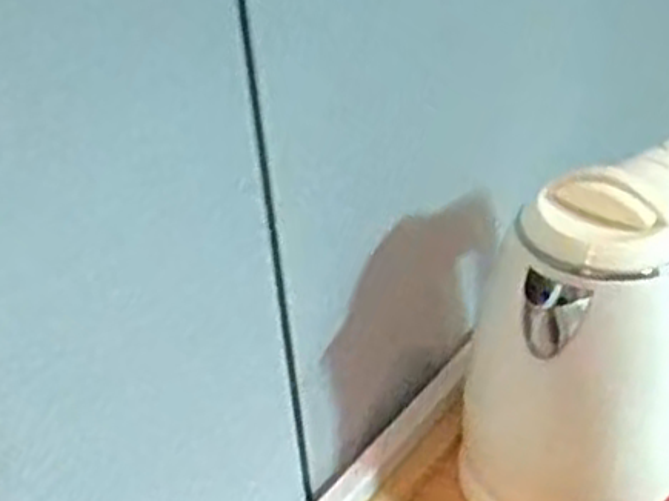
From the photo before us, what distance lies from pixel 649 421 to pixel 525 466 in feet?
0.25

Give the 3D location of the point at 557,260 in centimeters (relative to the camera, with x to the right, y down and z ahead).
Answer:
(11.1, 0.4, 55.1)

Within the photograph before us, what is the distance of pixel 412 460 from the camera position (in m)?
0.71

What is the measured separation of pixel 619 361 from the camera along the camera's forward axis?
0.57 m

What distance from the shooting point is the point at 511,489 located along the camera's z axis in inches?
24.50

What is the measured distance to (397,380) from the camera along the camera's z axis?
0.68m

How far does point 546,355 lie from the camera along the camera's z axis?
57.1cm

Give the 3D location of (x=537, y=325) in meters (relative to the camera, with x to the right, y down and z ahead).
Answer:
(0.102, 0.037, 0.556)

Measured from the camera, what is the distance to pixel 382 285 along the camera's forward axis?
0.65 meters

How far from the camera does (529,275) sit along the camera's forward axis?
0.56 meters

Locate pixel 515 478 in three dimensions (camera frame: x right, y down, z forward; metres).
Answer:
(0.102, 0.129, 0.618)

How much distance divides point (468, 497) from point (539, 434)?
0.07m

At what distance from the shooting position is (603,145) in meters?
1.49

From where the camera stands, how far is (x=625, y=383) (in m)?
0.58
